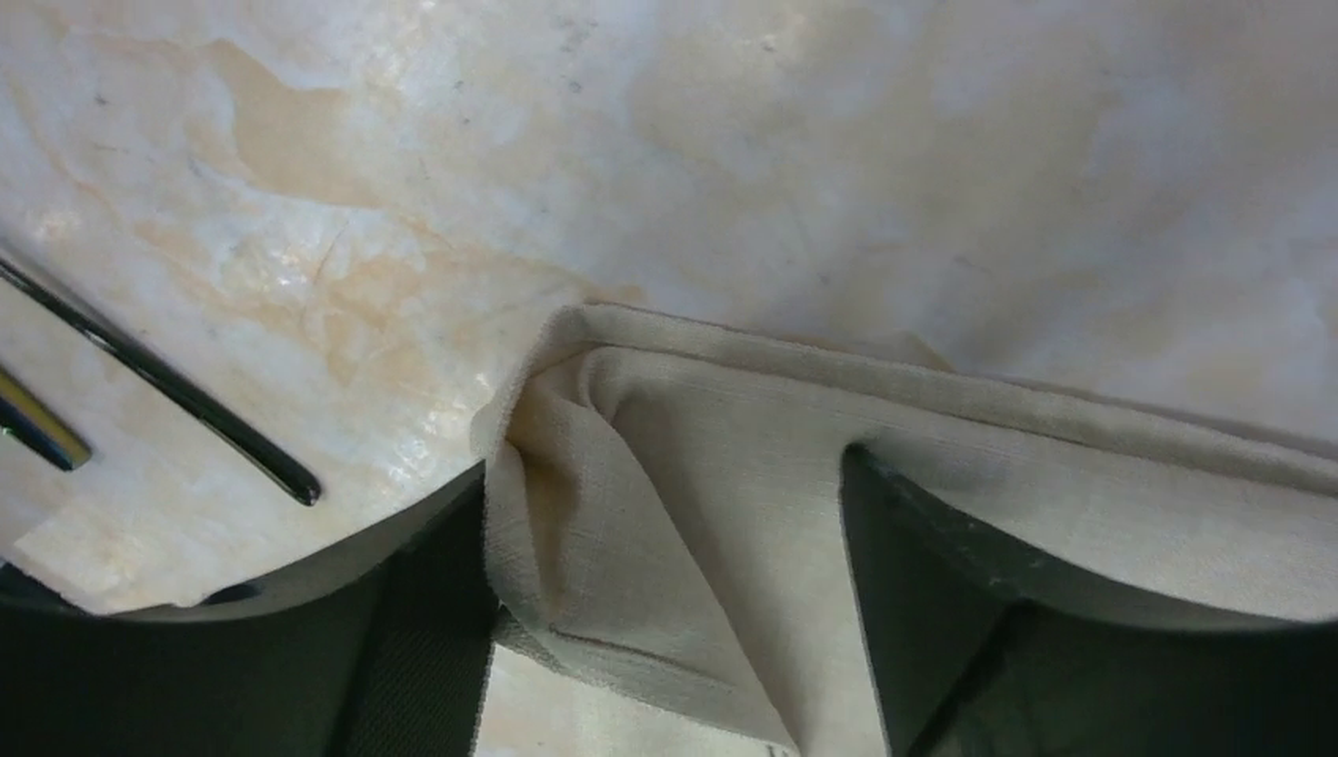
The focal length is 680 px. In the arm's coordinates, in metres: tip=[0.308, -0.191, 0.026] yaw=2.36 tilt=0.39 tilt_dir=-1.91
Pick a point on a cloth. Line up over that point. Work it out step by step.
Cloth: pixel (666, 429)
Where the gripper would land: (683, 455)
Gap right in the picture ≈ -0.004 m
Gap up in the picture ≈ 0.006 m
Picture right, in the arm's axes = (cos(yaw), sin(yaw)) = (cos(2.36), sin(2.36)) = (-0.710, 0.704)
Picture up, in the arm's axes = (-sin(yaw), cos(yaw)) = (-0.704, -0.710)
Move = gap right × picture right + gap up × picture up = -0.004 × (-0.710, 0.704) + 0.006 × (-0.704, -0.710) = (-0.001, -0.007) m
Target = tip + move = (0.308, -0.191) + (-0.001, -0.007) = (0.307, -0.198) m
Length of the move = √((-0.001)² + (-0.007)²) = 0.007 m
Lined up before the move (within 0.02 m)? 0.007 < 0.02, so yes
